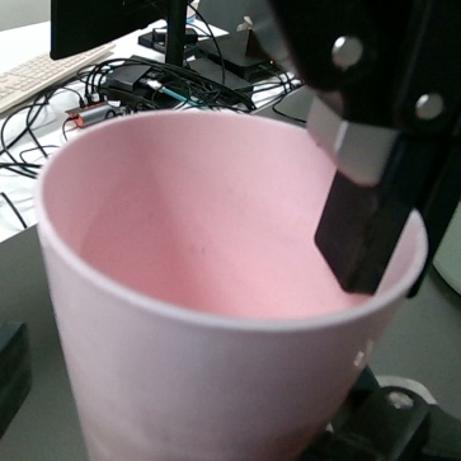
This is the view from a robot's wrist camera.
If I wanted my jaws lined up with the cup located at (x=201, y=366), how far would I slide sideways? right by 1.0 cm
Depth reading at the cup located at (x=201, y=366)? 8.4 cm
